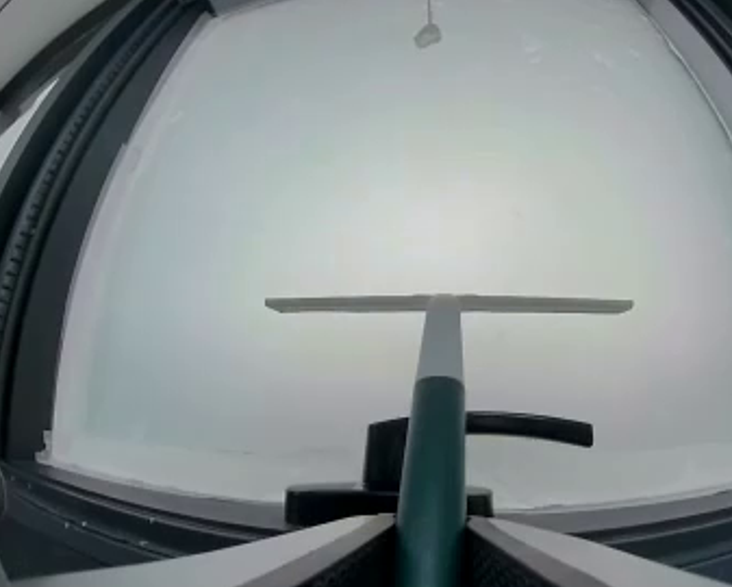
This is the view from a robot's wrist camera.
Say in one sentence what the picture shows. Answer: A gripper holds a squeegee-like tool up to a pale, cloudy window with a dark frame.
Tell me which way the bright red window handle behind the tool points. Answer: The window handle is black, not red, and it points to the right.
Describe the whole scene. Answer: A T-shaped tool with a green and grey handle is held up in front of a pale, frosted-looking window pane with a dark frame. A black window handle sits behind the tool near the bottom of the frame, and light-coloured gripper jaws are visible at the lower edge. A small pale object hangs near the top of the pane.
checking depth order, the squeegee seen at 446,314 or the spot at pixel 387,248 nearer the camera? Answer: squeegee seen at 446,314
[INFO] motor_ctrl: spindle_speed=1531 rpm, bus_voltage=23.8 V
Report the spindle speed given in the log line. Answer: 1531 rpm
